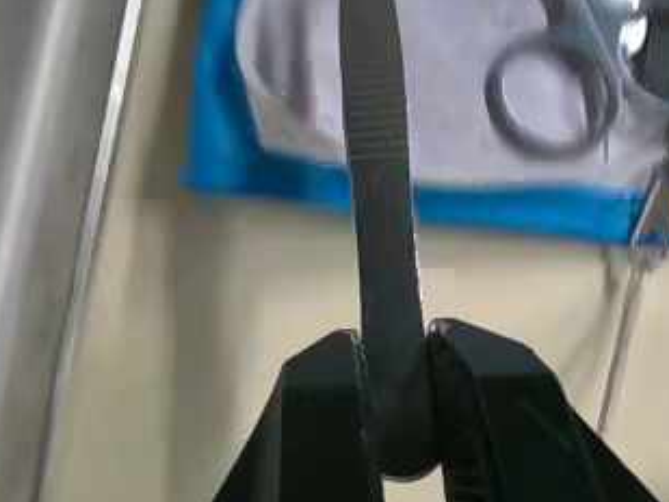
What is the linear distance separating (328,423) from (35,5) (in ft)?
0.485

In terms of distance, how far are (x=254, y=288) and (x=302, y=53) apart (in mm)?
49

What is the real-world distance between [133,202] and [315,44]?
1.91 inches

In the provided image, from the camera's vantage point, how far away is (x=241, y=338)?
16.2cm

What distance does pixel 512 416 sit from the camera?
0.076 m

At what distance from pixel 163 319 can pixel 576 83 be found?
9.2 cm

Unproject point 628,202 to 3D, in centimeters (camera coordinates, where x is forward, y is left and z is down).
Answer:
(16.1, -5.5, -0.9)

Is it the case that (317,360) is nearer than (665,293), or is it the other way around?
(317,360)

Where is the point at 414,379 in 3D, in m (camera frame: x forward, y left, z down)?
(0.097, -0.009, 0.015)

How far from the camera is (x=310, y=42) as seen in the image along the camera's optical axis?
173 mm

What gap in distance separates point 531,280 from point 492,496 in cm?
9.6

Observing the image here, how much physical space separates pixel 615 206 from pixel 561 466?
0.100m

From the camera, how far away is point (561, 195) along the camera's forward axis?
161mm

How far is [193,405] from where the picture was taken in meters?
0.158

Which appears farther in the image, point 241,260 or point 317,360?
point 241,260

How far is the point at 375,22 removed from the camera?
12.6 cm

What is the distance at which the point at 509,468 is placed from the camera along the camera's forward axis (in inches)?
2.79

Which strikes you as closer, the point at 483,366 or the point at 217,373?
the point at 483,366

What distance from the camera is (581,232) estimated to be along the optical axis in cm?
15.9

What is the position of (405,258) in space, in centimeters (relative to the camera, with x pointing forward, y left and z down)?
(10.5, -0.9, 0.1)

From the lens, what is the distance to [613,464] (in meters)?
0.072
